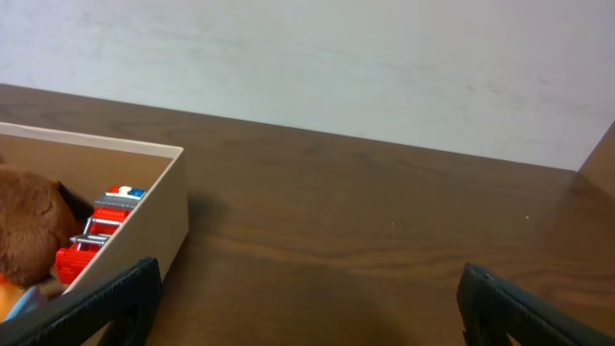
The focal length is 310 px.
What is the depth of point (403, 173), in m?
0.521
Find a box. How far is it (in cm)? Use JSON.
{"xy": [94, 162], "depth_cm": 29.0}
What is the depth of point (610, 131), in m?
0.586
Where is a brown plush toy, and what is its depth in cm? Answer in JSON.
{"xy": [39, 224], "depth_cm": 23.0}
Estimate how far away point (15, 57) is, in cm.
56.9
